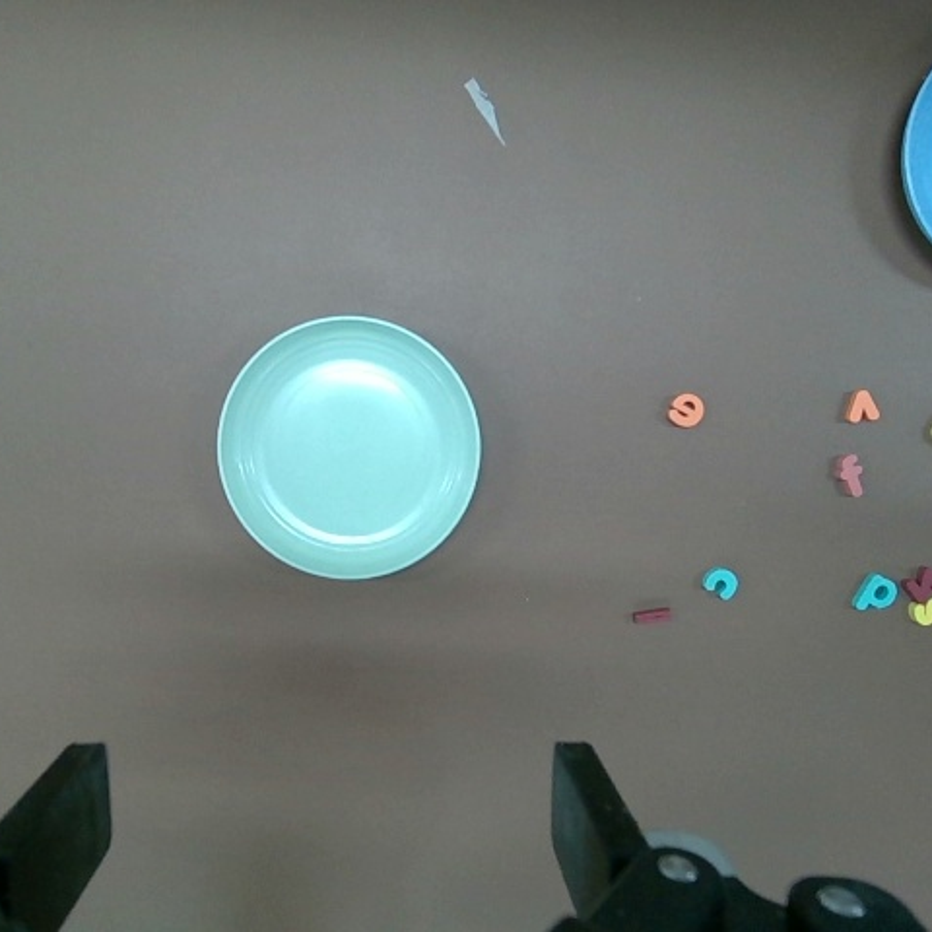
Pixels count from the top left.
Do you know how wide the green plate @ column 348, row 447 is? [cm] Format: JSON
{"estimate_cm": 19.7}
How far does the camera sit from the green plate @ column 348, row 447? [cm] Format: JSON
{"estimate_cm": 58.1}
